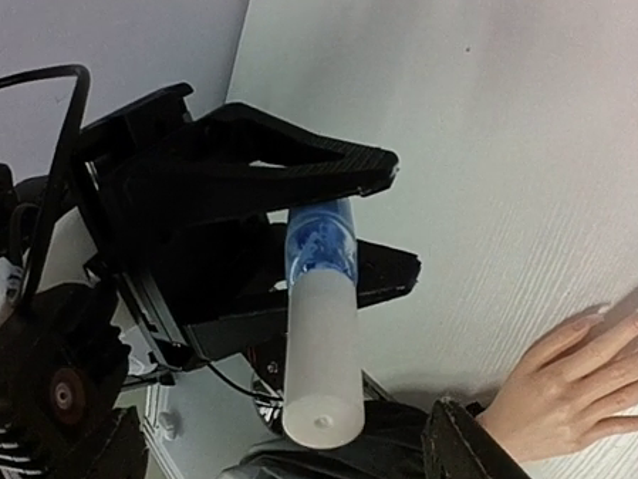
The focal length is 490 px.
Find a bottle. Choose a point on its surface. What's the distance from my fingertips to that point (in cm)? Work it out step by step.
Where the fingertips would meet: at (282, 434), depth ≈ 9.3 cm
Bottle: at (321, 387), depth ≈ 8.5 cm
Forward = object depth − fingertip depth = 8.5 − 9.3 = -0.8 cm
Right of the fingertips ≈ 0.7 cm
Down from the fingertips ≈ -1.5 cm
Total distance = √(forward² + right² + down²) = √((-0.8)² + 0.7² + (-1.5)²) = 1.8 cm
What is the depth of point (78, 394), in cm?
11.3
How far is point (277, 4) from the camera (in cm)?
57.4
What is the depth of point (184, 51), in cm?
61.7
